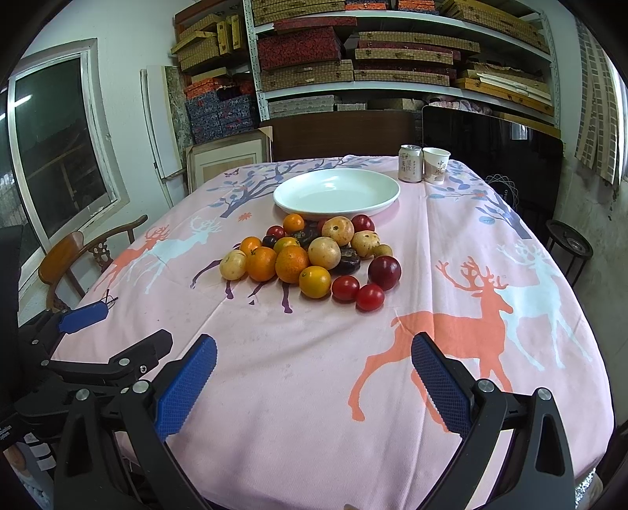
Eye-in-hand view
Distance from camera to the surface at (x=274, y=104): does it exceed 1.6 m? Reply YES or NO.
NO
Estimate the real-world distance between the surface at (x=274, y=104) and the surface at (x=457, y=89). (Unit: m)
1.075 m
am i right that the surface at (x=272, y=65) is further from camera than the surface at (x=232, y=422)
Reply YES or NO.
YES
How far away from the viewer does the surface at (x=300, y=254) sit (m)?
0.291 m
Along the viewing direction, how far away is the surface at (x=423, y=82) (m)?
0.915 m
